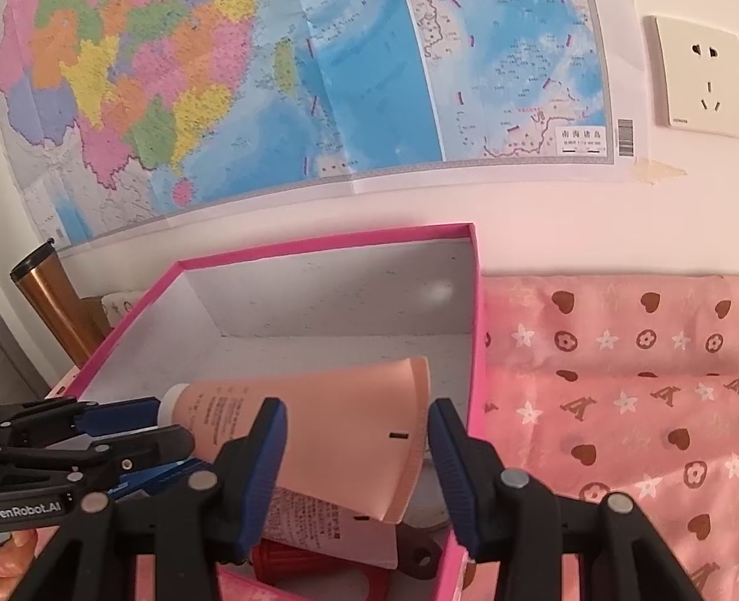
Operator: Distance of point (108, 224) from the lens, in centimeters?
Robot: Point (108, 224) sits about 43.8 centimeters away.
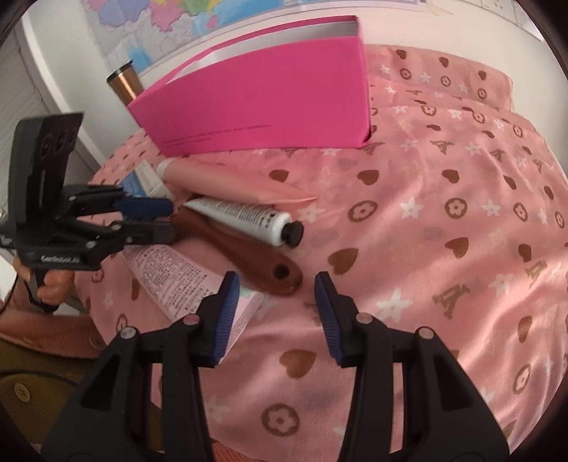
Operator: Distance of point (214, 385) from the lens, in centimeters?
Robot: Point (214, 385) sits about 10.0 centimeters away.
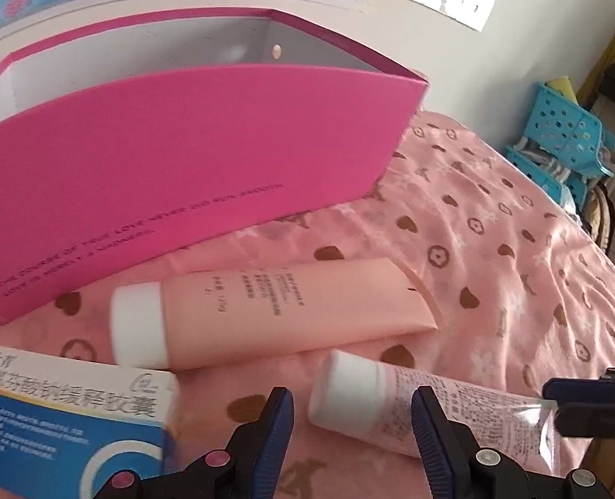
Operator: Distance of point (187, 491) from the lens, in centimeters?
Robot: Point (187, 491) sits about 5.8 centimeters away.
